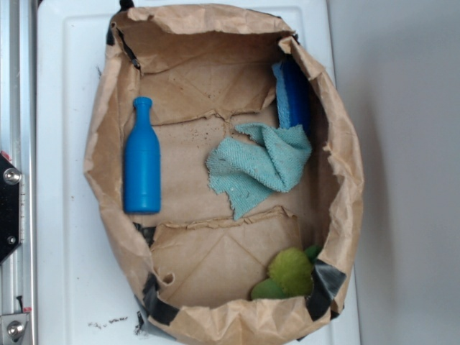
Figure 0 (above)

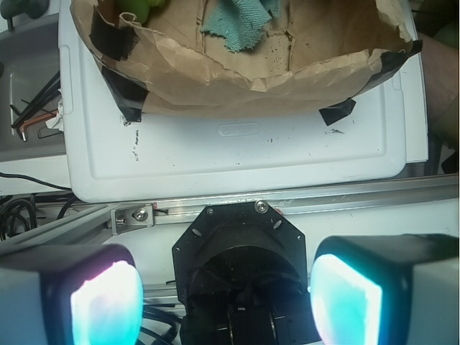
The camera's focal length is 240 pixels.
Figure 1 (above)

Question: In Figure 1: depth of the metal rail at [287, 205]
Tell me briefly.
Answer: 11.2 inches.

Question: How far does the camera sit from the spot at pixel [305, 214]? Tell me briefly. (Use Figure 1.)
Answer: The depth is 11.3 inches.

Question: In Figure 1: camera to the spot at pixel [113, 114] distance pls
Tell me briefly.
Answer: Maybe 11.2 inches.

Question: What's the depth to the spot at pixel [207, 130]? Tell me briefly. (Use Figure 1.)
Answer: The depth is 11.2 inches.

